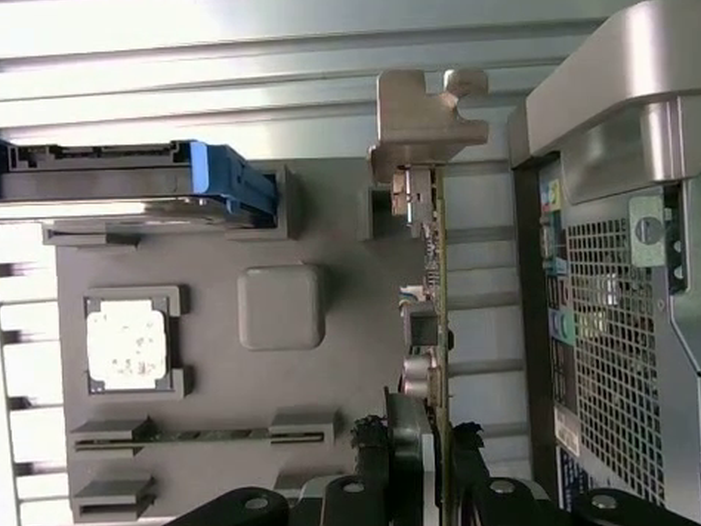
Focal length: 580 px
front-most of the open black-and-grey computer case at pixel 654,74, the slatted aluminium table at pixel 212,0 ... the open black-and-grey computer case
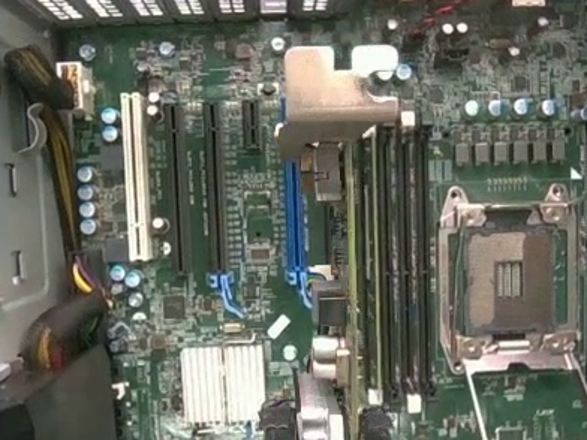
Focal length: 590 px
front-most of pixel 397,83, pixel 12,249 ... pixel 12,249
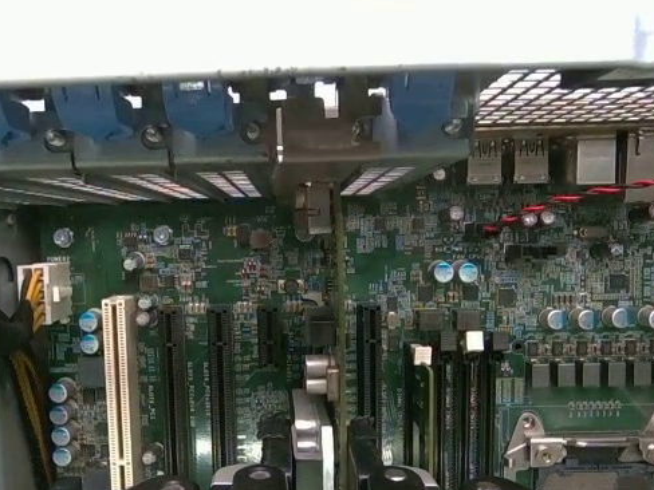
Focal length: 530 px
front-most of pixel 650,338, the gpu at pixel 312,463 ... the gpu at pixel 312,463
